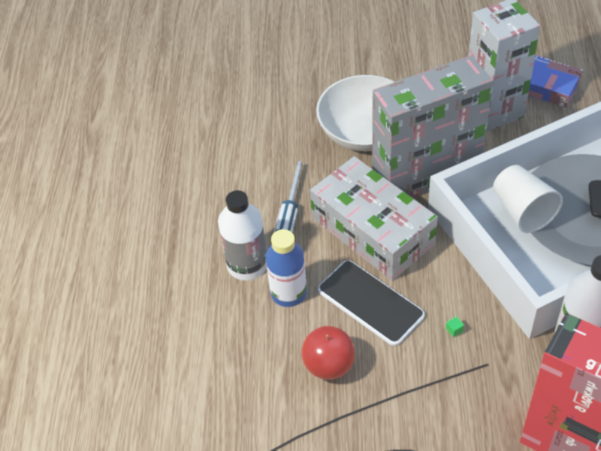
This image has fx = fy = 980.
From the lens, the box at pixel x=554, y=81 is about 1.6 m away.
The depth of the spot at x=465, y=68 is 1.4 m.
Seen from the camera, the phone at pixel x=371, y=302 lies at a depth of 1.4 m.
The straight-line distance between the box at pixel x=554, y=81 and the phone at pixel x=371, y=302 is 0.5 m.
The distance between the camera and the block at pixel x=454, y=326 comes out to 1.3 m.
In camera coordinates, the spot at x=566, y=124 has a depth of 1.5 m.
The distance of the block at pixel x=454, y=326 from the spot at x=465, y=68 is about 0.4 m.
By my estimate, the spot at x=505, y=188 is 1.4 m from the camera.
